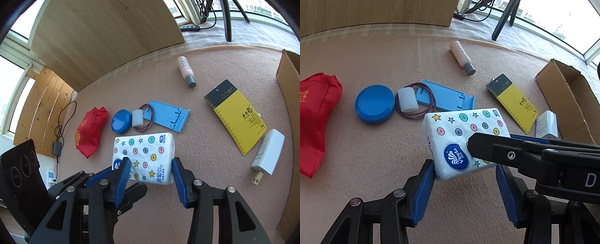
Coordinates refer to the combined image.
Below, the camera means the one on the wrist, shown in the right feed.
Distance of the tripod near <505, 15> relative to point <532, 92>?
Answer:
approximately 0.206 meters
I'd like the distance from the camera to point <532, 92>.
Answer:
approximately 0.274 meters
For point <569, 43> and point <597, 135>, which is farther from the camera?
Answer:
point <569, 43>
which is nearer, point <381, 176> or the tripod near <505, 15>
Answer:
point <381, 176>
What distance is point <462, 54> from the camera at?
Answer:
approximately 0.236 meters
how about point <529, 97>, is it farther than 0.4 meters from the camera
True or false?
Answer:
false
